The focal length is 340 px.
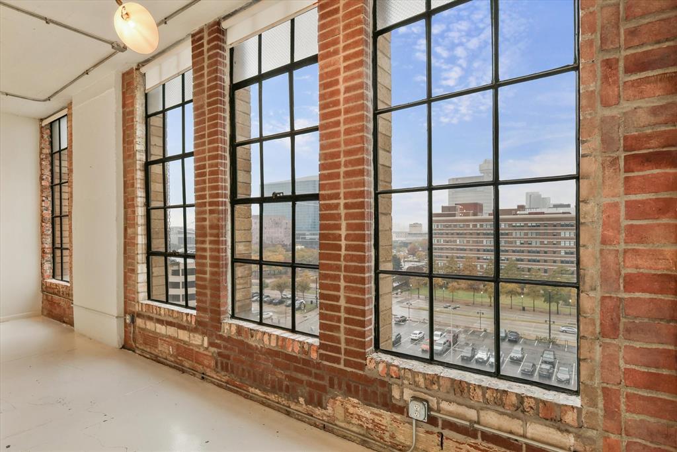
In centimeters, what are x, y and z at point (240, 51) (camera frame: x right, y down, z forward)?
(-83, -149, 292)

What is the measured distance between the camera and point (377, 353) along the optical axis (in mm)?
2152

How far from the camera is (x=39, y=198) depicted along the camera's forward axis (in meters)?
5.73

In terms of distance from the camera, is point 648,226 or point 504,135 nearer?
point 648,226

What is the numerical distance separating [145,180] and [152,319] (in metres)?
1.53

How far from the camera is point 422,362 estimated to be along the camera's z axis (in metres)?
2.01

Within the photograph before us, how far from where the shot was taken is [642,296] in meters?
1.39

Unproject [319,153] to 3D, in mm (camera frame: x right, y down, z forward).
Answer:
(-126, -486, 2287)

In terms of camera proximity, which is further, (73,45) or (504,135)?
(73,45)

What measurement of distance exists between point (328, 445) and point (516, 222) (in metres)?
1.75

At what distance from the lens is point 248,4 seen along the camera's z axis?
8.82 ft

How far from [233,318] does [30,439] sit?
1470mm

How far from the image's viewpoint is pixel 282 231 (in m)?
2.66

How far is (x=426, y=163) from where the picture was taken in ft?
6.66

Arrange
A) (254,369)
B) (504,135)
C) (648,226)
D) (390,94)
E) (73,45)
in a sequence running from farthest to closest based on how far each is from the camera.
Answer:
(73,45)
(254,369)
(390,94)
(504,135)
(648,226)

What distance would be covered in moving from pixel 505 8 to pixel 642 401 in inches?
75.0

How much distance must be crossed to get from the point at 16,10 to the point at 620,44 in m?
4.12

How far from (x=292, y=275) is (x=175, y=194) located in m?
1.80

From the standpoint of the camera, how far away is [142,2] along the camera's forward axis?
2.69m

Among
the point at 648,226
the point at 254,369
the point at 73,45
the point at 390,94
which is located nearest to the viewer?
the point at 648,226

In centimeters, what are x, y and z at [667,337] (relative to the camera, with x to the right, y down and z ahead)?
(129, 44, 134)

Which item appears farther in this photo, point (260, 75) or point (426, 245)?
point (260, 75)

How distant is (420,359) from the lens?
2031 millimetres
